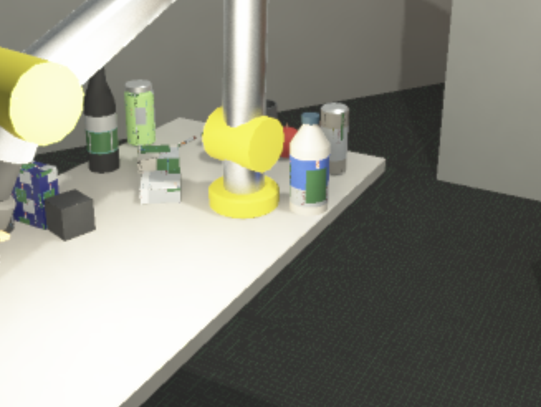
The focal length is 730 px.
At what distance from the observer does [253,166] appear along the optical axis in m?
1.210

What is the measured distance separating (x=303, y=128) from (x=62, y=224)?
0.418 meters

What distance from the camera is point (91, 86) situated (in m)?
1.362

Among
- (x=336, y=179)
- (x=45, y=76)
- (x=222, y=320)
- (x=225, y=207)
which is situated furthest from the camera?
(x=336, y=179)

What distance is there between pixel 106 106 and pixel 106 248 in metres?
0.334

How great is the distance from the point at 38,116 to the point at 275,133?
1.646 ft

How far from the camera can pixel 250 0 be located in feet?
3.675

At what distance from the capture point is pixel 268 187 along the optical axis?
50.47 inches

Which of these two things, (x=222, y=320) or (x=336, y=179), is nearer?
(x=222, y=320)

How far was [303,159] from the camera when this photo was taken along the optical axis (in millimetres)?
1219

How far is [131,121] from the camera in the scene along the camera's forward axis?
4.995 ft

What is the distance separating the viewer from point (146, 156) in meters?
1.430

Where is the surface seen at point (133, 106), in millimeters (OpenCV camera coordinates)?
(-284, -200, 1506)

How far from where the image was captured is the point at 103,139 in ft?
4.578

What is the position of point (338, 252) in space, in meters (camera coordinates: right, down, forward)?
(0.262, 0.186, 2.846)

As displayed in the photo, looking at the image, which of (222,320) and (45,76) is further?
(222,320)

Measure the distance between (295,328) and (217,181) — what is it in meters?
1.197
